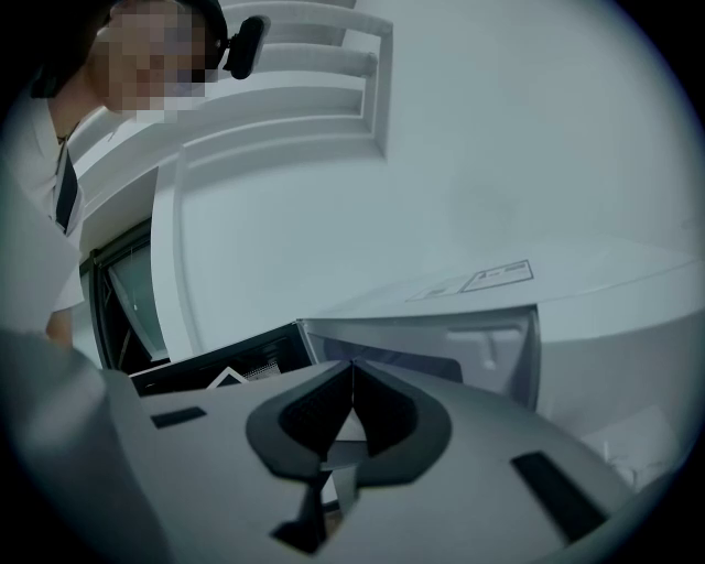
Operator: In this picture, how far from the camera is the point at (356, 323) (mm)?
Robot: about 155 mm
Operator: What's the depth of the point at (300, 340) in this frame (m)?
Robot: about 0.308 m
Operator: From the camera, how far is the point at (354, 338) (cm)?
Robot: about 16.5 cm
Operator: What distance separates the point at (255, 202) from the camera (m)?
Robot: about 0.516 m
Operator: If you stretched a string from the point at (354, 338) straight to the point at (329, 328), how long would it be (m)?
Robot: about 0.057 m
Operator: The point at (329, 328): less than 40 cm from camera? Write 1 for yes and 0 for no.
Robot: 1
